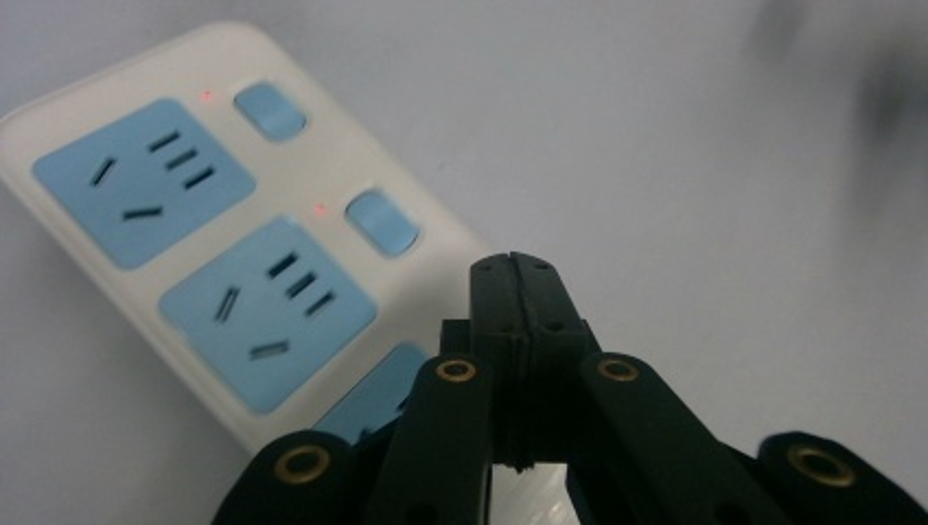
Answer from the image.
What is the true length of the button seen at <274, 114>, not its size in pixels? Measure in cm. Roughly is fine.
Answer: Approximately 2 centimetres.
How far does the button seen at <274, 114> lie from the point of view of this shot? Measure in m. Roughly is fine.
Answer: Approximately 0.12 metres.
